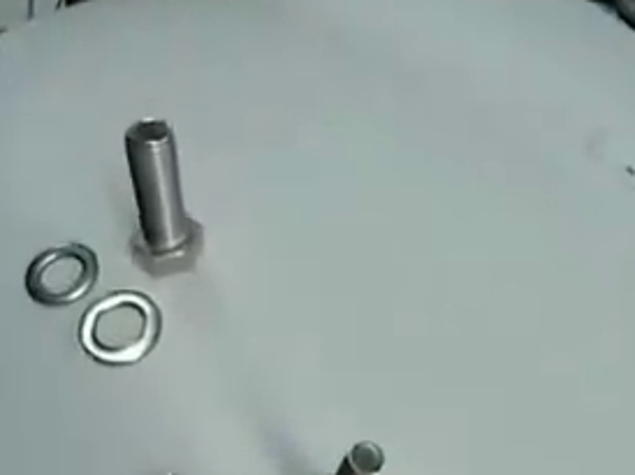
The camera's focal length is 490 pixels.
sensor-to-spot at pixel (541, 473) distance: 16.7 centimeters
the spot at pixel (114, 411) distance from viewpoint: 16.3 centimeters
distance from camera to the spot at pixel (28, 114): 29.3 centimeters
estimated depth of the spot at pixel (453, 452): 17.0 centimeters
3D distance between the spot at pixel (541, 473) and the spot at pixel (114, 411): 17.1 centimeters
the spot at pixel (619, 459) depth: 17.4 centimeters
